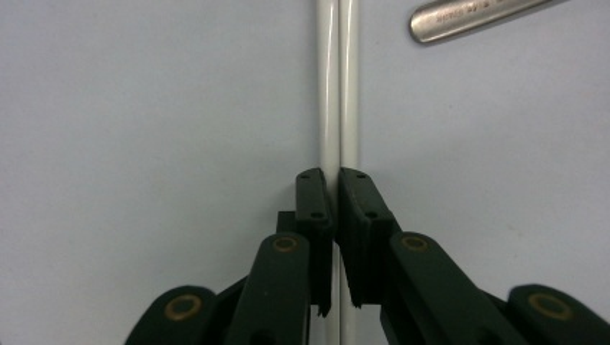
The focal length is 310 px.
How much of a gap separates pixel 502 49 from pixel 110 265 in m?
0.165

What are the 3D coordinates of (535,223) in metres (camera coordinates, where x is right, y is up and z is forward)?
(0.090, -0.020, 0.120)

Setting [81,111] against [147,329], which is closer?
[147,329]

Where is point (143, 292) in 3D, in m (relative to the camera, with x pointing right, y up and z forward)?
(-0.061, -0.045, 0.116)

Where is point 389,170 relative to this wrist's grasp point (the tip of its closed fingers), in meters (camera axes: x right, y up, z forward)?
(0.022, 0.008, 0.002)

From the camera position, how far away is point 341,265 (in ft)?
0.329

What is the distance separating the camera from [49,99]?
10.8cm

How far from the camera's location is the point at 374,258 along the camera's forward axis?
0.074 m

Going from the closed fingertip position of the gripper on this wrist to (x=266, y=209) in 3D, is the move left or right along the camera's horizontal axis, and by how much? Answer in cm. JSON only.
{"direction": "left", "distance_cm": 2.4}

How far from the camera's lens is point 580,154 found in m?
0.118

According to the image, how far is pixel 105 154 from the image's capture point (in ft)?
0.363

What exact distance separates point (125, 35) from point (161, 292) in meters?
0.093

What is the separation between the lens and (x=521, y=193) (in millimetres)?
119

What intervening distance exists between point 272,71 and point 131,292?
0.318ft

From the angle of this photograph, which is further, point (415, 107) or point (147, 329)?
point (415, 107)

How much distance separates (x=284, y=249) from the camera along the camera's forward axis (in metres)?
0.067

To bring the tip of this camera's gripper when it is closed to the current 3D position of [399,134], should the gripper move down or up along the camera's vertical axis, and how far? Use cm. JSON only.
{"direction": "up", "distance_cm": 2.2}

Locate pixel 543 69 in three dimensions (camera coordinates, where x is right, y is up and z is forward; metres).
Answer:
(0.088, 0.038, 0.114)

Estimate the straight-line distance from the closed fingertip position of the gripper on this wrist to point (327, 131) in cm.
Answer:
2.2

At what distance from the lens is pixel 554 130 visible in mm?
117

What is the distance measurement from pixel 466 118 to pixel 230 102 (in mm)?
86

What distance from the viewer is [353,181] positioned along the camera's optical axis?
0.294 ft

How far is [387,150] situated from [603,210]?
0.293 feet

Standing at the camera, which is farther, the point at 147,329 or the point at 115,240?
the point at 115,240

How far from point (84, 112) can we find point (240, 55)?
59 millimetres
